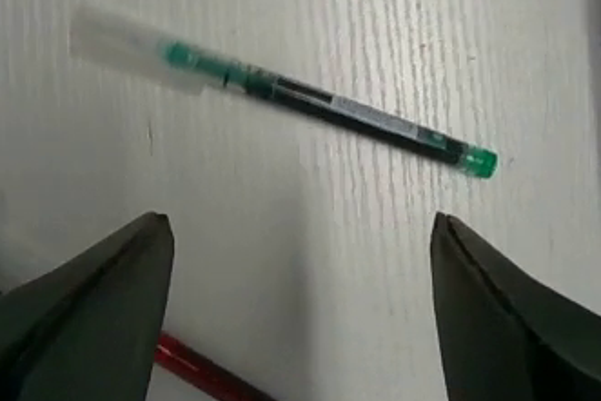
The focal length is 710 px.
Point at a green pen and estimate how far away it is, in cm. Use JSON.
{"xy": [113, 40], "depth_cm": 22.5}
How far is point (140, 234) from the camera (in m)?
0.131
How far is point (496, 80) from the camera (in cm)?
24.1
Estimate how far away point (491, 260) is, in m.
0.118
